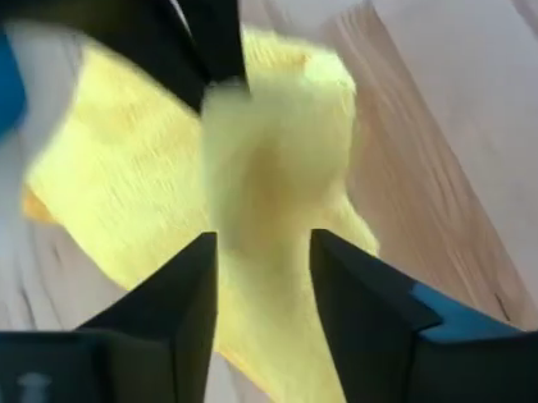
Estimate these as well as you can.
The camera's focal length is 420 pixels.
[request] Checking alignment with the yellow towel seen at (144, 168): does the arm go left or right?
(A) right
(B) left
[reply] B
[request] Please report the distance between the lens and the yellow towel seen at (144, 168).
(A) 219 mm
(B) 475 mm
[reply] A
